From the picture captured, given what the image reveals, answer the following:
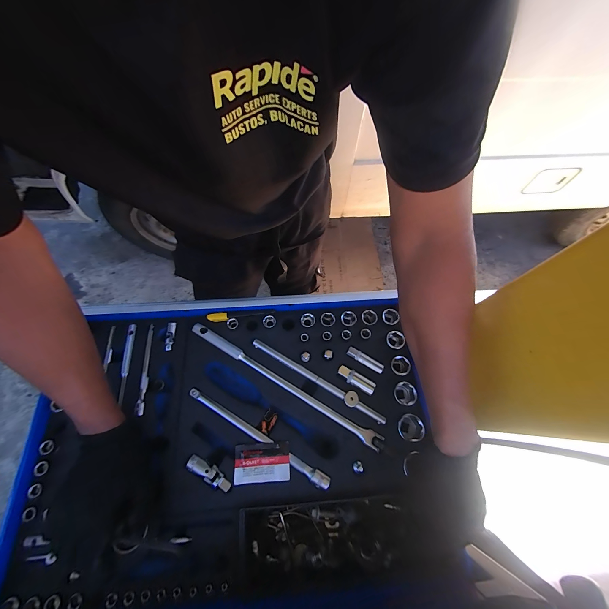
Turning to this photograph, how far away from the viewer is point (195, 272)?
0.562m

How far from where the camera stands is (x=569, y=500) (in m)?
1.725

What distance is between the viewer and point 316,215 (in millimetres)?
528

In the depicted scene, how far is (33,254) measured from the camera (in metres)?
0.275

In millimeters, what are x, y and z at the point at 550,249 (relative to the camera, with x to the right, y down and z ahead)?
(1473, -328, 1561)

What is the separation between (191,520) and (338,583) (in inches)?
8.42

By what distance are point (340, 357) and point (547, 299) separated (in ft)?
0.937

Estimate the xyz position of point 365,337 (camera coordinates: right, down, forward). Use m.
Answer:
(0.106, 0.057, 0.454)

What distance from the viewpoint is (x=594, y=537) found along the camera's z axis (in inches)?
62.54

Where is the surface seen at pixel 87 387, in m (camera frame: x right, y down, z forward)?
(-0.270, 0.103, 0.323)

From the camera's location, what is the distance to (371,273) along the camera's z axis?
60.77 inches

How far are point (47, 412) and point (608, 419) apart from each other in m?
0.700

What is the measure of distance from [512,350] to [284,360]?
1.064 ft

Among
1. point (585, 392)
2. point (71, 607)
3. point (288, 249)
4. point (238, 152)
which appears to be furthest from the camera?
point (288, 249)

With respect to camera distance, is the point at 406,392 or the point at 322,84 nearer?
the point at 322,84

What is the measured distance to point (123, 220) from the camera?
4.076ft

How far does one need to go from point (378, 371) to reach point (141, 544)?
1.280 feet

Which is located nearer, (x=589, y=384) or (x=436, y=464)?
(x=589, y=384)

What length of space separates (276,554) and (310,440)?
0.151 meters

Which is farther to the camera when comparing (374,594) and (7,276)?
(374,594)

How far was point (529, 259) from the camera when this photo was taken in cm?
157.5

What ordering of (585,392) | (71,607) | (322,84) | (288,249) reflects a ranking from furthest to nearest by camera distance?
(288,249)
(71,607)
(585,392)
(322,84)

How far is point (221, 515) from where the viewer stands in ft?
1.165
